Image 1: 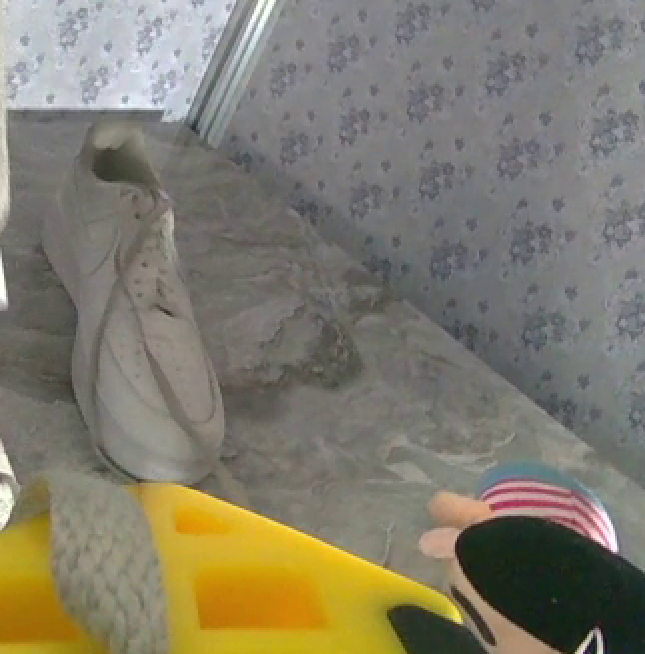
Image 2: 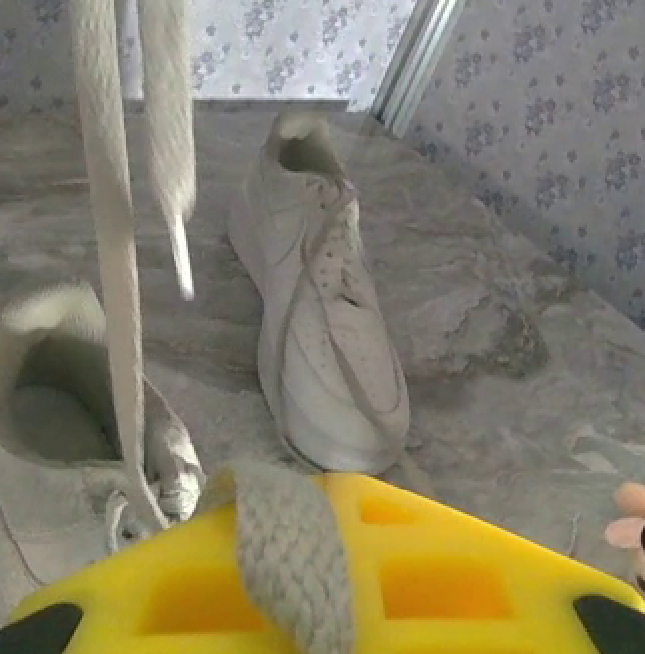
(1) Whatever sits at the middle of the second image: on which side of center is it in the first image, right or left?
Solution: left
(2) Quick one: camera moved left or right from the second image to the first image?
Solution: right
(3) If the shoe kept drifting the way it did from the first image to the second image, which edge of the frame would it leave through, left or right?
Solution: right
